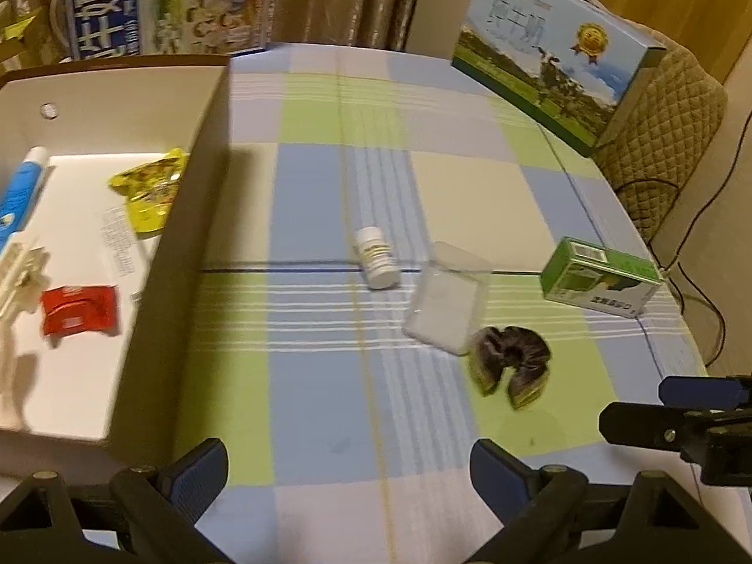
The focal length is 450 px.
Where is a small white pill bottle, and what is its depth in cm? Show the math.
Position in the image: (382, 273)
Endpoints: (368, 227), (387, 288)
Apparent size = sqrt((387 - 368)**2 + (288 - 227)**2) = 64 px
Actual size ~ 5.3 cm
Depth = focal length * actual size / apparent size = 450 * 5.3 / 64 = 37.3 cm
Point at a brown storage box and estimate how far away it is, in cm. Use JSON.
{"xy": [117, 110], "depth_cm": 35.2}
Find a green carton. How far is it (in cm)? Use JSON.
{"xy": [590, 275], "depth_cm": 36.0}
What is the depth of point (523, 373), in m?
0.307
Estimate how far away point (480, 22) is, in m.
0.533
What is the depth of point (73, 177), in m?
0.373
